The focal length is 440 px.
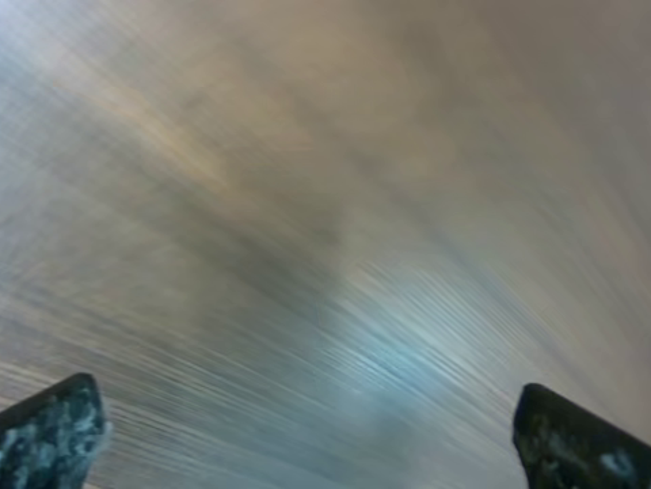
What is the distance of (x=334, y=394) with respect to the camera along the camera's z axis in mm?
215

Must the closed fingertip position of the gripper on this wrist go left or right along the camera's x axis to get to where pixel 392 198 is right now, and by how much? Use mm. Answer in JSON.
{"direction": "right", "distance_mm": 34}

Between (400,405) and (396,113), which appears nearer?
(396,113)

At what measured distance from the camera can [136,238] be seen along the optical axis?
15.8 cm

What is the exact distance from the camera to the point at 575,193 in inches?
10.06

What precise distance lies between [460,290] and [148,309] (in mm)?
155

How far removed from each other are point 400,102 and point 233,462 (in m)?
0.178

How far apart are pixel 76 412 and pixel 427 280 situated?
0.172 meters

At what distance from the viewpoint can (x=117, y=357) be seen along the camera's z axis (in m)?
0.165

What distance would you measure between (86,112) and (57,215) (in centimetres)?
3.6

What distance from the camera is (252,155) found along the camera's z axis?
0.555 feet

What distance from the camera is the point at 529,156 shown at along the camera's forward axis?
0.233 metres

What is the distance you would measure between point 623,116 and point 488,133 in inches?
4.05

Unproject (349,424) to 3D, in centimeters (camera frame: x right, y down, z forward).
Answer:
(1.2, 9.1, 22.4)

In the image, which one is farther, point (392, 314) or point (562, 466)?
point (392, 314)

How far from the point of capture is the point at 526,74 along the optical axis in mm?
218

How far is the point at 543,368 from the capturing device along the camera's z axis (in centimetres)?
28.3

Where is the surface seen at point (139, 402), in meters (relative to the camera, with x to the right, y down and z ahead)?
(-0.075, 0.063, 0.173)

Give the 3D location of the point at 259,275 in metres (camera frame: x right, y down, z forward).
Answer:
(-0.027, 0.013, 0.182)

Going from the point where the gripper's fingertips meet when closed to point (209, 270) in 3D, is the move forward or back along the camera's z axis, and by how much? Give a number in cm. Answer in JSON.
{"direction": "forward", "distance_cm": 7.7}

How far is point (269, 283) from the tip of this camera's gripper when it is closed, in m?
0.094

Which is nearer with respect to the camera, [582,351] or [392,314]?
[392,314]

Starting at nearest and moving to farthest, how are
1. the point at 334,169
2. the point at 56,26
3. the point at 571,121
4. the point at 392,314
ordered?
the point at 56,26 → the point at 334,169 → the point at 392,314 → the point at 571,121

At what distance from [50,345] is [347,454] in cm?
15.2

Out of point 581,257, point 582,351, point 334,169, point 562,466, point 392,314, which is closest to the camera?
point 562,466

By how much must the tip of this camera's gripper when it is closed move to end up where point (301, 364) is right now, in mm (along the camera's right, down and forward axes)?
(-8, 21, 107)

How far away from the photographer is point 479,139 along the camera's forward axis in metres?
0.215
